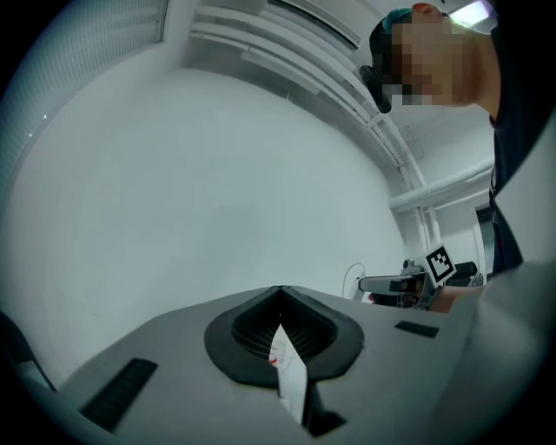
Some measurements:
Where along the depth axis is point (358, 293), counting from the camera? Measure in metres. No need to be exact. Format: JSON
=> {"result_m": 0.20}
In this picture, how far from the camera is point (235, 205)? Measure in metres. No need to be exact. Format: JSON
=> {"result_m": 0.55}
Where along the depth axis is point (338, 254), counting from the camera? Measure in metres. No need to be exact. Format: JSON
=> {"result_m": 0.76}
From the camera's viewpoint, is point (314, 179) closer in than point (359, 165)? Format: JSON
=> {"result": true}
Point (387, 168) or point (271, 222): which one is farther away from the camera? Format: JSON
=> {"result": "point (387, 168)"}
